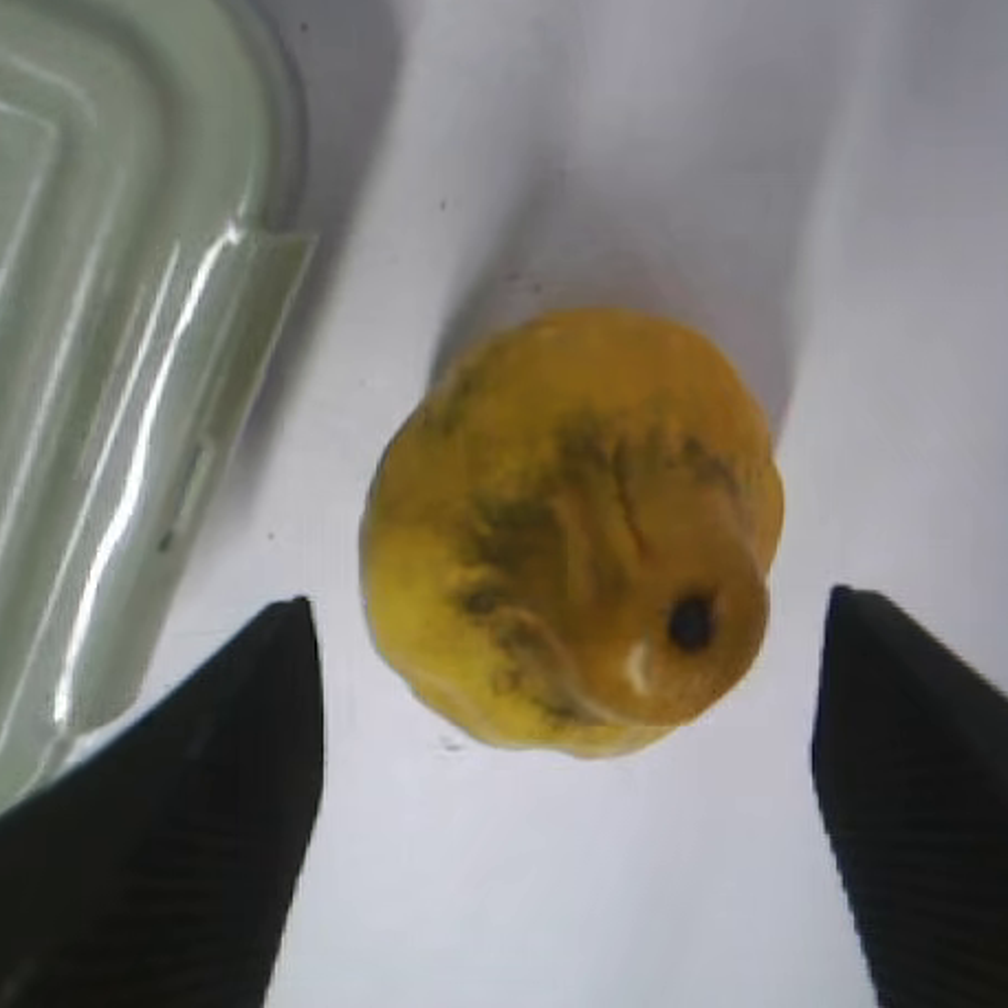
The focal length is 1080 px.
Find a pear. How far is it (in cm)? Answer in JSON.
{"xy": [562, 538], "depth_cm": 13.4}
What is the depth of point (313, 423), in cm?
21.3
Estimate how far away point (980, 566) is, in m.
0.211
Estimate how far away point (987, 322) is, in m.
0.200
